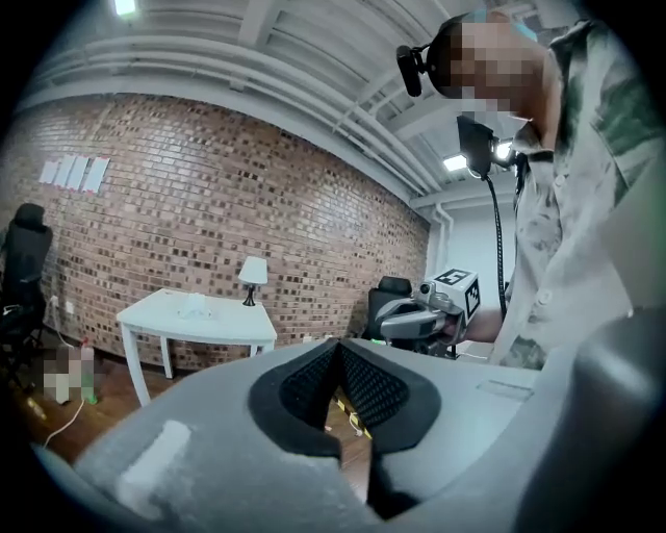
Taking depth into account, the surface at (416, 142) and the surface at (432, 213) are 1.13 m apart.
The scene depth at the surface at (416, 142) is 1.61 m.
The distance from the camera to the surface at (196, 297) is 0.83 m.
